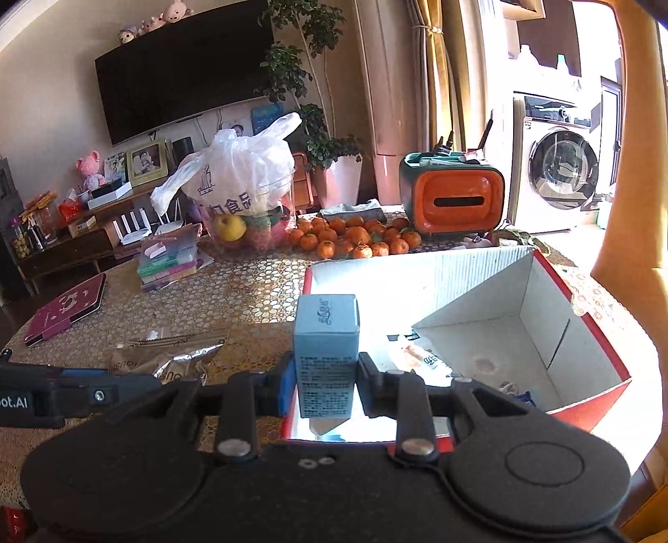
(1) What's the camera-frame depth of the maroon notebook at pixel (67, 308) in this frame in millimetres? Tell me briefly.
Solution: Roughly 530 mm from the viewpoint.
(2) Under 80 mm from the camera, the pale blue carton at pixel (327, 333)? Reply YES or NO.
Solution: NO
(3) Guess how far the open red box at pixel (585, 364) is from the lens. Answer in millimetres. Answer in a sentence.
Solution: I'd say 212 mm.
